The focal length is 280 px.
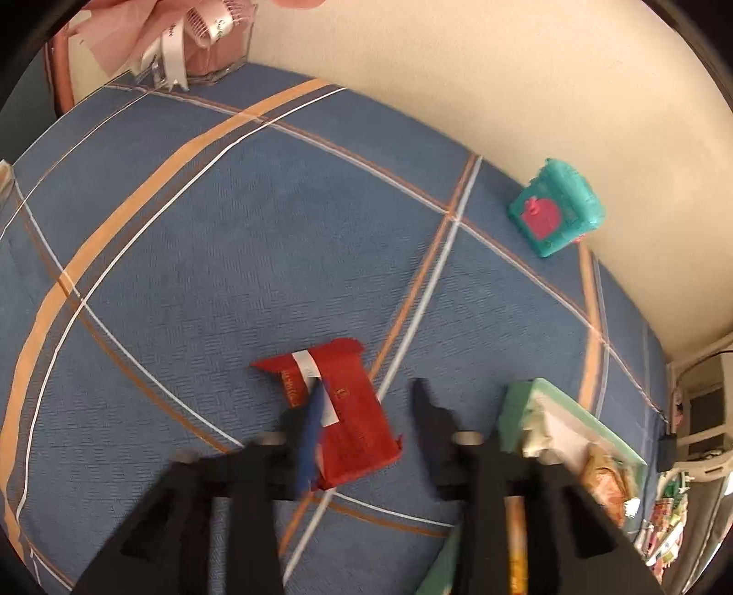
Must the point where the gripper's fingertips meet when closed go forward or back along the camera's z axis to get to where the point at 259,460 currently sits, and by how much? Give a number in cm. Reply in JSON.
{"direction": "back", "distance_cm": 6.1}

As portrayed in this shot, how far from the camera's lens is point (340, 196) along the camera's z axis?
20.1 centimetres

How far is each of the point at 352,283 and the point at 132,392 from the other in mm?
154

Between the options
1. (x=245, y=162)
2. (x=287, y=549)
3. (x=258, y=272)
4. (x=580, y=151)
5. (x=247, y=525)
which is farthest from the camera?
(x=580, y=151)

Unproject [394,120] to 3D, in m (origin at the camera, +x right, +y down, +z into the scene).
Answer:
(0.035, -0.229, 0.272)

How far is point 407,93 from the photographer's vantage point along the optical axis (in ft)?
0.973

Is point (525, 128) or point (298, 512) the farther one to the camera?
point (525, 128)

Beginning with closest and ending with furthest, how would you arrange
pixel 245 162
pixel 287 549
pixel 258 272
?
pixel 287 549, pixel 258 272, pixel 245 162

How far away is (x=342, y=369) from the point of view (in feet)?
0.439

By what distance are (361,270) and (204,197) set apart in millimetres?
130

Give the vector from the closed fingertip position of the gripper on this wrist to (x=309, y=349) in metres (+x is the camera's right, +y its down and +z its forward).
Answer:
(-0.031, -0.015, 0.023)

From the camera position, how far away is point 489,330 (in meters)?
0.195

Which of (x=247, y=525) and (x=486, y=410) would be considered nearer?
(x=247, y=525)

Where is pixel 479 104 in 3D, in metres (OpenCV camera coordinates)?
(0.151, -0.277, 0.270)

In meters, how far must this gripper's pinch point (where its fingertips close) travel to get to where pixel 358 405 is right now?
0.010

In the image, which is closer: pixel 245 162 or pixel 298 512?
pixel 298 512

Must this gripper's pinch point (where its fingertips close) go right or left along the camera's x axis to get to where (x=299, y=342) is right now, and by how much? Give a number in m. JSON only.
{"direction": "left", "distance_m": 0.037}

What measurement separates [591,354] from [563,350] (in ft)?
0.190

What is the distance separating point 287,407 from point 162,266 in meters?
0.120

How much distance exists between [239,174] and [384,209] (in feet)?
0.388

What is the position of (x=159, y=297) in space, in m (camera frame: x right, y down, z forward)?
(-0.125, -0.010, 0.138)

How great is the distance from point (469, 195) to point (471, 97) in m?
0.171

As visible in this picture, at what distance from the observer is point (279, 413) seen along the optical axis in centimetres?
13.9

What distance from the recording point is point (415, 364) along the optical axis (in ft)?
0.563

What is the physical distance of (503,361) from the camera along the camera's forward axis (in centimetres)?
19.0

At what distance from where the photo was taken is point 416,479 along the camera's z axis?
0.145 m

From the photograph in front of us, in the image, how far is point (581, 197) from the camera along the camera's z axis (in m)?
0.189
